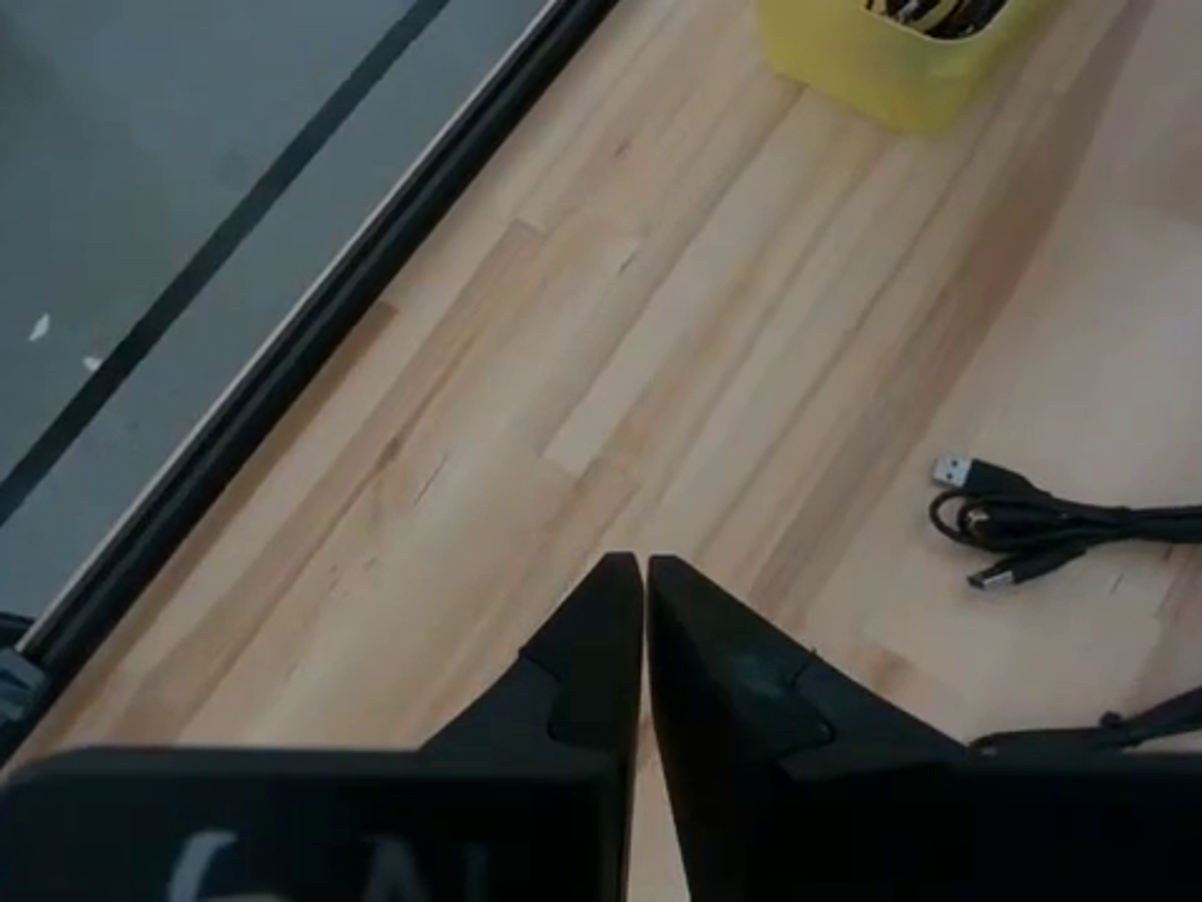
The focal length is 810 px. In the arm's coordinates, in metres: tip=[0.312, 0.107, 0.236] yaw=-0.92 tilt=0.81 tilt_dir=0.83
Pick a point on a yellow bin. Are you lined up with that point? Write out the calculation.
Yellow bin: pixel (897, 73)
Spot straight below the gripper: (715, 762)
Offset right in the picture ≈ 0.112 m
Offset up in the picture ≈ 0.309 m
Picture right, in the arm's axes = (cos(yaw), sin(yaw)) = (cos(-0.92), sin(-0.92)) = (0.606, -0.796)
Picture up, in the arm's axes = (-sin(yaw), cos(yaw)) = (0.796, 0.606)
Move = offset right × picture right + offset up × picture up = 0.112 × (0.606, -0.796) + 0.309 × (0.796, 0.606) = (0.314, 0.098) m
New position = tip + move = (0.312, 0.107) + (0.314, 0.098) = (0.626, 0.205) m
Distance to move = √(0.314² + 0.098²) = 0.329 m
Lined up (within 0.02 m)? 0.329 ≥ 0.02, so no
